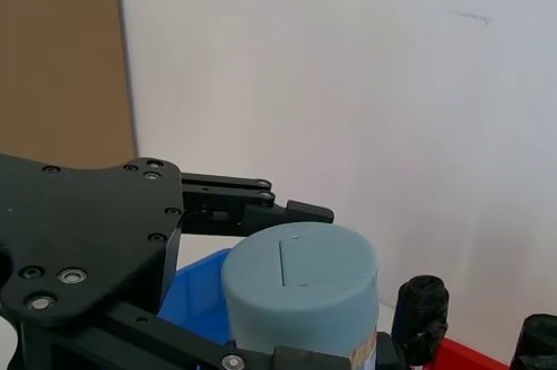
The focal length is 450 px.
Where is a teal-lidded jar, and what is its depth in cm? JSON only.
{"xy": [301, 281], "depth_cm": 12.8}
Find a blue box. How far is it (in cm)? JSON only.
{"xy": [194, 305], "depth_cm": 52.6}
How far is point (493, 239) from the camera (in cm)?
46.6
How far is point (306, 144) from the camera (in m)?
0.586
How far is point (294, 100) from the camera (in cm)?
57.6
